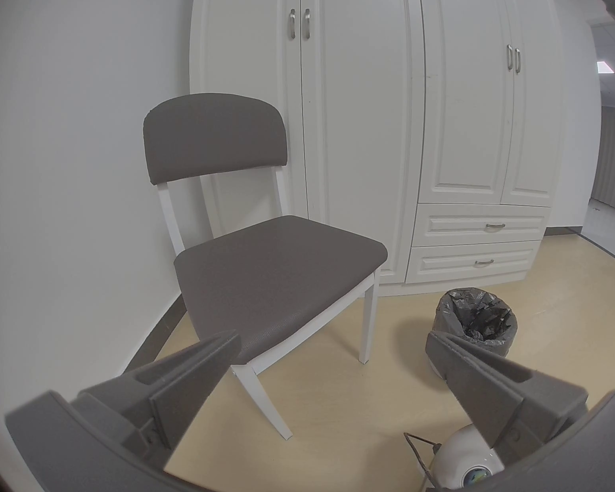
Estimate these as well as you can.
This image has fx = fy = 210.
Question: Camera distance of pixel (x=337, y=123) (cm)?
Answer: approximately 57.7 centimeters

Question: What's the z-distance of pixel (x=446, y=407) from the camera (cm)?
Answer: approximately 42.1 centimeters

Question: Check: pixel (x=389, y=353) nearer than 100 centimeters to camera?
Answer: yes

Question: Tell me: pixel (x=276, y=377) or pixel (x=207, y=286), which is nearer the camera?
Answer: pixel (x=207, y=286)

Question: Pixel (x=339, y=230) — depth (cm)?
Answer: approximately 52.2 centimeters

